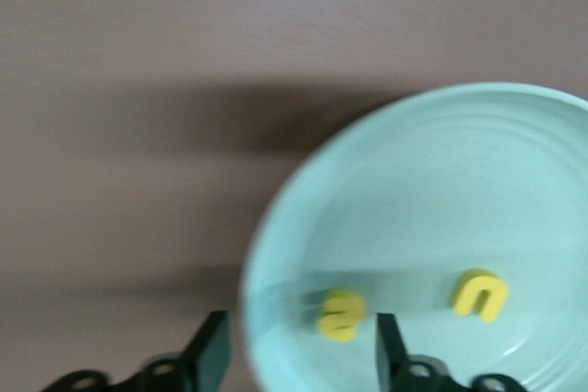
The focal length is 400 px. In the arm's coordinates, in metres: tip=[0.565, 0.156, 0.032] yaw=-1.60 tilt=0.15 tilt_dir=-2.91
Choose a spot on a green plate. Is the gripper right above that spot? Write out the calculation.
Green plate: pixel (534, 146)
Going straight down, the gripper lands at: (305, 296)
Offset right in the image ≈ 0.106 m
Offset up in the image ≈ 0.071 m
Image right, in the arm's axes = (cos(yaw), sin(yaw)) = (cos(-1.60), sin(-1.60)) = (-0.029, -1.000)
Image up, in the arm's axes = (-sin(yaw), cos(yaw)) = (1.000, -0.029)
Move = offset right × image right + offset up × image up = 0.106 × (-0.029, -1.000) + 0.071 × (1.000, -0.029) = (0.068, -0.108) m
Goal = tip + move = (0.565, 0.156) + (0.068, -0.108) = (0.633, 0.048) m
Length of the move = √(0.068² + (-0.108)²) = 0.128 m
Lined up (within 0.02 m)? 0.128 ≥ 0.02, so no
